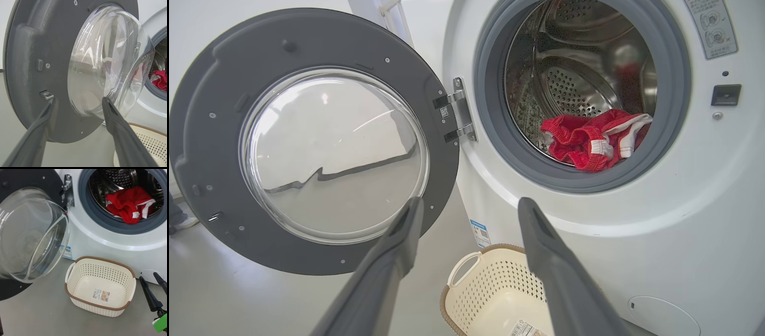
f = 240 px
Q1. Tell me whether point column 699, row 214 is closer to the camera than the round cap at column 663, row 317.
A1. yes

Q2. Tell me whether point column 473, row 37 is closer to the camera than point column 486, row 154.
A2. yes

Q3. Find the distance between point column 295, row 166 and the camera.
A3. 35.0 cm, roughly.

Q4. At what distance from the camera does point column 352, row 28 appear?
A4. It's about 35.0 cm away.

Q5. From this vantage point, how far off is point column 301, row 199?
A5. The depth is 36.7 cm.

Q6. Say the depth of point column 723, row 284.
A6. 29.4 cm or so.

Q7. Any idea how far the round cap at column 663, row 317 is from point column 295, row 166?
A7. About 62.3 cm.

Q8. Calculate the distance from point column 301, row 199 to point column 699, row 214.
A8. Somewhere around 54.1 cm.

